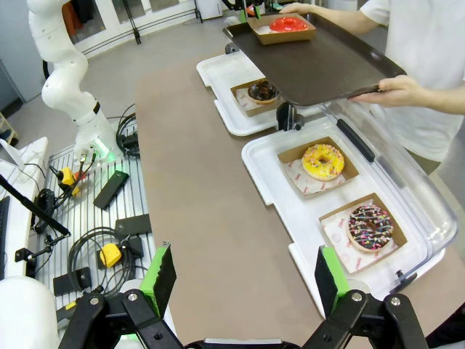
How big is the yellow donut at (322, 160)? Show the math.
True span ≈ 9.4 cm
Edges: (304, 152), (341, 171)
Span in pixels = √((341 - 304)² + (171 - 152)²) = 42 px
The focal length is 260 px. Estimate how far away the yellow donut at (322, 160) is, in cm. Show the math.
Depth = focal length × true span / span in pixels = 260 × 9.4 / 42 = 58.2 cm
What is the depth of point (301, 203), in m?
0.540
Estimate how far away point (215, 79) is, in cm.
87.2
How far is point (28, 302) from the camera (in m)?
0.273
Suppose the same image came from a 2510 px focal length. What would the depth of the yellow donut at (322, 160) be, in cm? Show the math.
Depth = focal length × true span / span in pixels = 2510 × 9.4 / 42 = 561.8 cm
